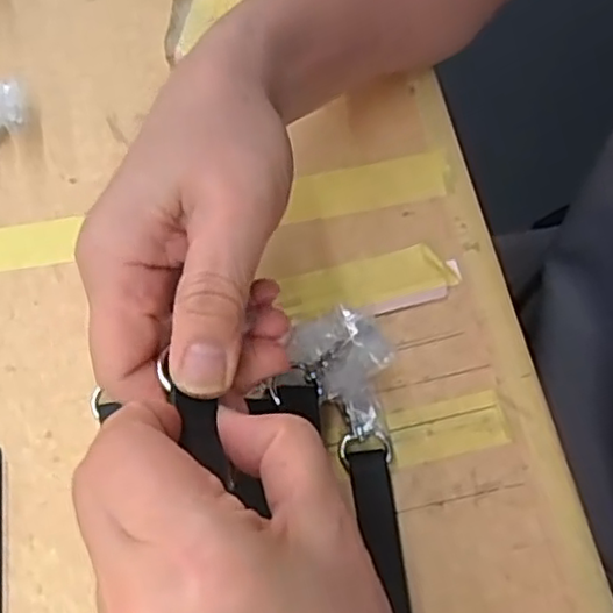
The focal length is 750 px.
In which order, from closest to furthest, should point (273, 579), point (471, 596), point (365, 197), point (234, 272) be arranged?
1. point (273, 579)
2. point (234, 272)
3. point (471, 596)
4. point (365, 197)

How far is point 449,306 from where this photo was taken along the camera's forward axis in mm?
349

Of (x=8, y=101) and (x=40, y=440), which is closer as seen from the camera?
(x=40, y=440)

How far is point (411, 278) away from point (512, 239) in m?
0.254

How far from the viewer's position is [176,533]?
0.172 m

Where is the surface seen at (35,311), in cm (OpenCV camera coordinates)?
(-13.0, 0.2, 34.6)

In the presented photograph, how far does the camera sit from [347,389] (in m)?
0.314

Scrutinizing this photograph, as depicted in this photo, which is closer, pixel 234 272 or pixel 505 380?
pixel 234 272

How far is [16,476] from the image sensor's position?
315mm

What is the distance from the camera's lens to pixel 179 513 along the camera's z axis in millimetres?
175

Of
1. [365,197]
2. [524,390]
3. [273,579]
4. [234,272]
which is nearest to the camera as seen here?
[273,579]

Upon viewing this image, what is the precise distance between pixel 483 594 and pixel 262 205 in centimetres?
18.2

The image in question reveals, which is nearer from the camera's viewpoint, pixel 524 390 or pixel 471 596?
pixel 471 596

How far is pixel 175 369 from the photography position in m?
0.234

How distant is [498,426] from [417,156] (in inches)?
5.37

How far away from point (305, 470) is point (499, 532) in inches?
5.26

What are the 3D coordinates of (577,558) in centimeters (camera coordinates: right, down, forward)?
(10.9, 10.3, 30.9)

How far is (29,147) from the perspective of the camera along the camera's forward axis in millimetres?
379

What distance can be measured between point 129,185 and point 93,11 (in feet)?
0.714

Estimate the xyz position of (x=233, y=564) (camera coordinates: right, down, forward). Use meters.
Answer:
(-0.017, 0.060, 0.169)

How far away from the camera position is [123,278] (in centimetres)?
23.8

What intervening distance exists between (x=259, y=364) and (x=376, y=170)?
0.156 metres

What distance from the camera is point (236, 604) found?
167 mm
